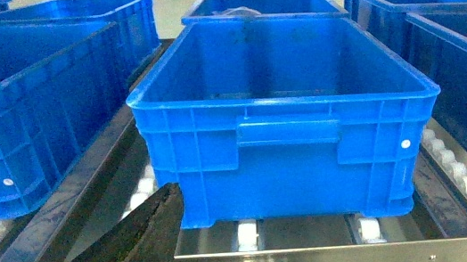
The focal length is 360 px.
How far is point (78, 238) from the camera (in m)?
0.46
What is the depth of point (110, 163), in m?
0.56
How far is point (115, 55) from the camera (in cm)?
74.0
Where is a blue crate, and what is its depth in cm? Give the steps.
Location: (293, 116)
Edges: (138, 128), (431, 110)
Size in the image = sqrt((431 - 138)**2 + (128 - 110)**2) = 294 px
Actual size ~ 30.7 cm
Depth = focal length * actual size / size in the image = 360 * 30.7 / 294 = 37.6 cm
